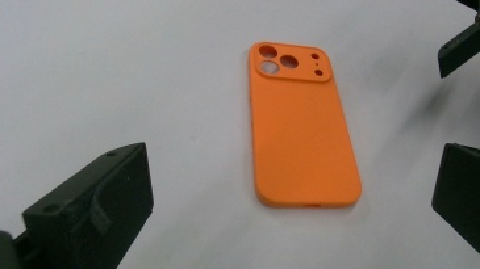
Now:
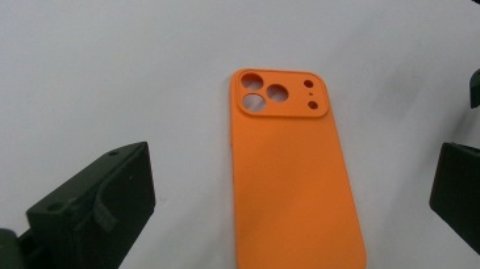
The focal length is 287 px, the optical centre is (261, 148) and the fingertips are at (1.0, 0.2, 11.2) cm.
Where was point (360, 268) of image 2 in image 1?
[357, 194]
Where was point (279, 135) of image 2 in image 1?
[291, 93]
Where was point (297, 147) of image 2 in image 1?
[306, 103]
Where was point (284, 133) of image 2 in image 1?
[295, 92]
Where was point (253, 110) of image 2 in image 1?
[269, 73]
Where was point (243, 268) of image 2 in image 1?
[261, 184]
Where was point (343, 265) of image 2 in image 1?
[343, 191]
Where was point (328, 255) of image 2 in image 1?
[330, 183]
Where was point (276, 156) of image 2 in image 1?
[288, 108]
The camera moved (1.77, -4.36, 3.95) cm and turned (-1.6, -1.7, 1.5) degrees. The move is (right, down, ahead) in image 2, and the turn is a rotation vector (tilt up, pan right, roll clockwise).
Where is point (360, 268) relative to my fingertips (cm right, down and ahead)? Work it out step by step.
Match in image 1: (357, 194)
Lens distortion: small
With the camera's turn undone = (357, 194) rotated by (1.6, 1.7, -1.5) degrees = (367, 184)
Shift in y = 184 − 268 = -84 px
Pixels from centre = 184 − 148 = 36 px
Depth = (focal length × move down − pixels from centre × move ahead) / shift = (287 × (-4.36) − 36 × 3.95) / (-84) = (-1251.32 − 142.2) / (-84) = -1393.52 / (-84) = 16.6 cm
Right of the camera = (x − centre x) × depth / focal length = (360 − 261) × 16.6 / 287 = 5.7 cm
Down from the camera = (y − centre y) × depth / focal length = (268 − 148) × 16.6 / 287 = 6.9 cm
Offset = (right, down, depth) − fingertips = (5.7, 6.9, 16.6) − (1.0, 0.2, 11.2) = (4.7, 6.7, 5.4) cm
Between the fingers? no
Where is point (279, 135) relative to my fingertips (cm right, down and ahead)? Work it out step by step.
Match in image 1: (291, 93)
Lens distortion: small
With the camera's turn undone = (291, 93) rotated by (1.6, 1.7, -1.5) degrees = (298, 84)
Shift in y = 84 − 135 = -51 px
Pixels from centre = 84 − 148 = -64 px
Depth = (focal length × move down − pixels from centre × move ahead) / shift = (287 × (-4.36) − (-64) × 3.95) / (-51) = (-1251.32 − (-252.8)) / (-51) = -998.52 / (-51) = 19.6 cm
Right of the camera = (x − centre x) × depth / focal length = (279 − 261) × 19.6 / 287 = 1.2 cm
Down from the camera = (y − centre y) × depth / focal length = (135 − 148) × 19.6 / 287 = -0.9 cm
Offset = (right, down, depth) − fingertips = (1.2, -0.9, 19.6) − (1.0, 0.2, 11.2) = (0.2, -1.1, 8.4) cm
Between the fingers? no
